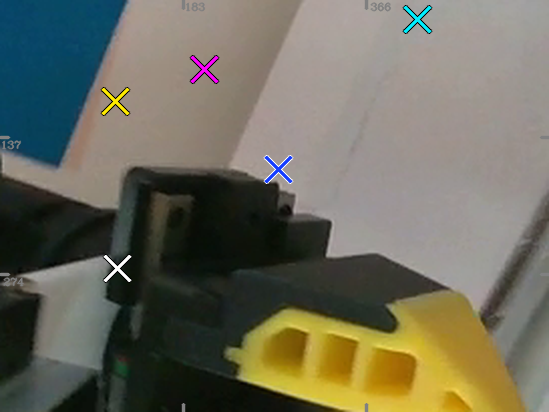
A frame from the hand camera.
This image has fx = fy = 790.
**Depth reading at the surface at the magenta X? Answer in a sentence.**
It's roughly 0.781 metres from the lens.

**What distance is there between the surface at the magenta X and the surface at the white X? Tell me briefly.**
approx 0.607 metres

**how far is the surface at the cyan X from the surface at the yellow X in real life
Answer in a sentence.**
It's about 0.335 metres.

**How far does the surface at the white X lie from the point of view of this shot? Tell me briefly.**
Close to 0.194 metres.

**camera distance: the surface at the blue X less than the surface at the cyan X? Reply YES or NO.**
NO

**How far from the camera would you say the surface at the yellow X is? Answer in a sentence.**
It's about 0.759 metres away.

